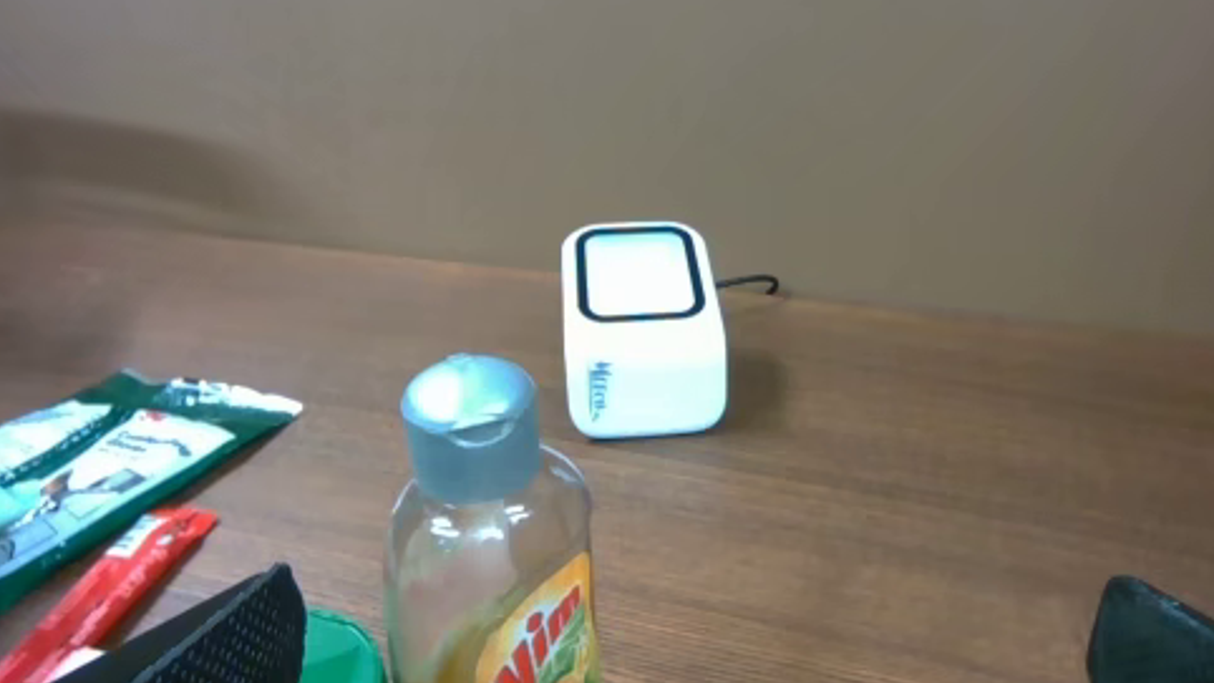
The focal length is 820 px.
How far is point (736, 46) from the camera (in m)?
0.58
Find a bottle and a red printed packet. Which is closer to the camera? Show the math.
Bottle: at (489, 560), depth ≈ 19.9 cm
Red printed packet: at (137, 560), depth ≈ 35.8 cm
Depths: 19.9 < 35.8
Answer: bottle
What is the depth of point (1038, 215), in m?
0.57
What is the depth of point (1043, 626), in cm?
34.1
